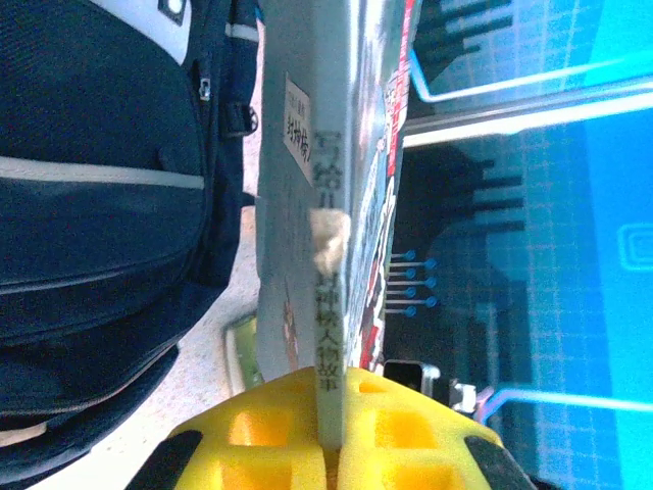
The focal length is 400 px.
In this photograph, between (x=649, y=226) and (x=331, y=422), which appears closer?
(x=331, y=422)

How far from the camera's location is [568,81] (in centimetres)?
66.0

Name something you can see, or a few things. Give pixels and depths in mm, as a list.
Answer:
- backpack [103, 204]: 219 mm
- teal-grey book [332, 153]: 54 mm

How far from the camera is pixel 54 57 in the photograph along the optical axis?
0.635 feet

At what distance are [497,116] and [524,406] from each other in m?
0.52

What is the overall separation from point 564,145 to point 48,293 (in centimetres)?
78.5

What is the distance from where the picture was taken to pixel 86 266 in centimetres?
20.9

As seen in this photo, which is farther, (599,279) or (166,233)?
(599,279)

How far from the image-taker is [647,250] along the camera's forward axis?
0.63 m

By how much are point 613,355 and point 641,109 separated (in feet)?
1.35

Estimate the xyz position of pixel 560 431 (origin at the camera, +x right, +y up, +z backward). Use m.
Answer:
(0.379, -0.302, -0.636)

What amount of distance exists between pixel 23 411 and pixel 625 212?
79.7cm

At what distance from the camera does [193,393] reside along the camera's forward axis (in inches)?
14.41

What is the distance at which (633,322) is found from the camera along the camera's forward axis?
0.62 m

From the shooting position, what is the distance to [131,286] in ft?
0.78

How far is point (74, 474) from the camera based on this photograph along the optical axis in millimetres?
261

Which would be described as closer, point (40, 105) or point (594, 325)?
point (40, 105)

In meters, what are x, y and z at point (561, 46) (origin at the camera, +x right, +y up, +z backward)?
(0.350, 0.295, -0.585)
